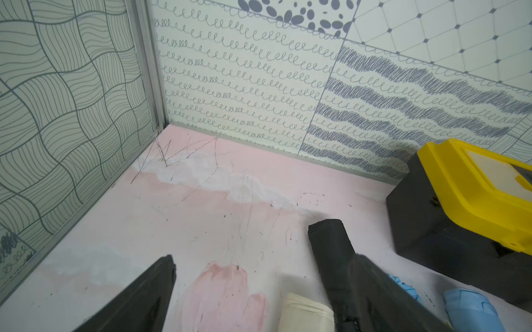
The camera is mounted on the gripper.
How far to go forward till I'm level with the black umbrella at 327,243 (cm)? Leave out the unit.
15.0
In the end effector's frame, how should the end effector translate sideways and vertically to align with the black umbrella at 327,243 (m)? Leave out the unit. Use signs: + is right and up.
[0.106, -0.159]
